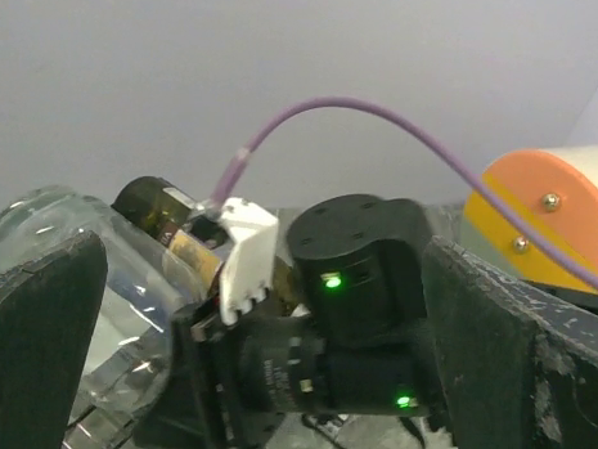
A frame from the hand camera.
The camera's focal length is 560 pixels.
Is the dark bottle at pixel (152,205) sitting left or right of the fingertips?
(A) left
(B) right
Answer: A
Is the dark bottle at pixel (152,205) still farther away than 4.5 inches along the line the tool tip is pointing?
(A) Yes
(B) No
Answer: A
